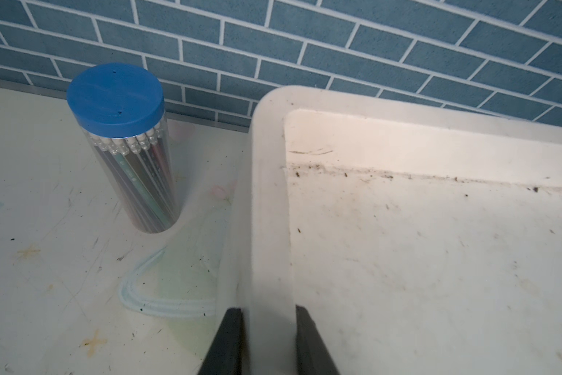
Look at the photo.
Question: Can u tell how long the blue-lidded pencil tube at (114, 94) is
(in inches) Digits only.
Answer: 7.6

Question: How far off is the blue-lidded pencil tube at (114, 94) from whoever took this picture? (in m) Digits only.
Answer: 0.193

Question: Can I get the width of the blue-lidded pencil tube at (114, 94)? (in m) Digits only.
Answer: 0.067

